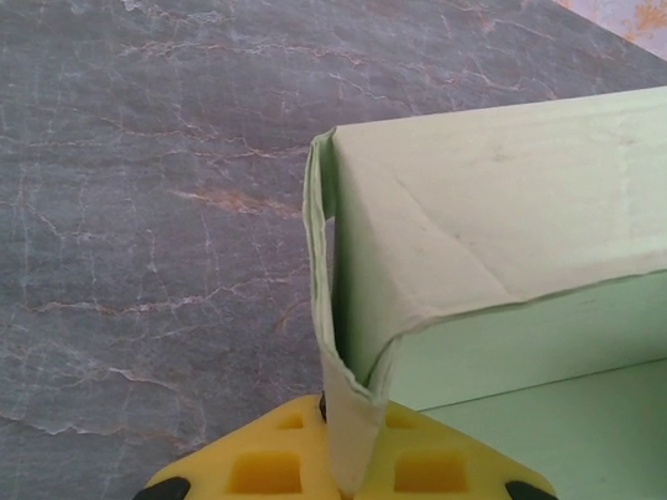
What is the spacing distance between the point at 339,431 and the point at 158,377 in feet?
0.438

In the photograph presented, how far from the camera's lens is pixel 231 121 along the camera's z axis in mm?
240

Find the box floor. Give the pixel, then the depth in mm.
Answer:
[618,432], 136 mm

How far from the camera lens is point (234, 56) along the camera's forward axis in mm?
260

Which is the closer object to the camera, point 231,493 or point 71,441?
point 231,493

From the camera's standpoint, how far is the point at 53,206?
19.2cm

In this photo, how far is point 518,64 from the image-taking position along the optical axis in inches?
13.84

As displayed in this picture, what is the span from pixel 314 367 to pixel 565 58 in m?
0.331

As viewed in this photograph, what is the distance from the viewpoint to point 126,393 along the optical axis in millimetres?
172

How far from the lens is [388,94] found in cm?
28.8

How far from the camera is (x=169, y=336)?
0.185 m

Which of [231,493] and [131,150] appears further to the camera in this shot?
[131,150]

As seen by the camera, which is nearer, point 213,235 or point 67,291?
point 67,291

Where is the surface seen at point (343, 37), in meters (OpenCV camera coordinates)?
(0.007, -0.131, 0.297)

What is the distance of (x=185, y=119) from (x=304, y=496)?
207mm

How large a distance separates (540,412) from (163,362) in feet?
0.424

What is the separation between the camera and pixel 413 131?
0.240ft

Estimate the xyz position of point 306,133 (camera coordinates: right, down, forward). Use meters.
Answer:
(-0.014, -0.060, 0.253)
